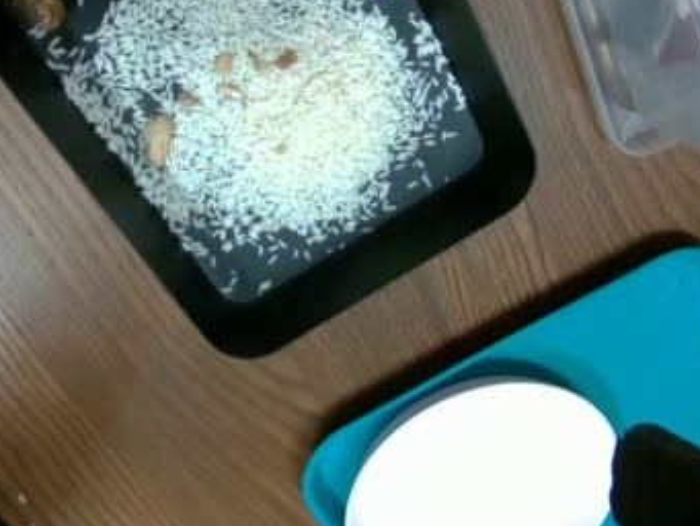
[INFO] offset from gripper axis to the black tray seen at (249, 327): left 1.1 in, then down 5.7 in
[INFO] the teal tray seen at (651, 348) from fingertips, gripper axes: right 9.0 in, then down 7.8 in, then forward 11.1 in
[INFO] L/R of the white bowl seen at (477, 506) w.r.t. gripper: right
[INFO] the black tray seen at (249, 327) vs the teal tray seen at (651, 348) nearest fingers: the black tray
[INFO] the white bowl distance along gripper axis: 9.9 in
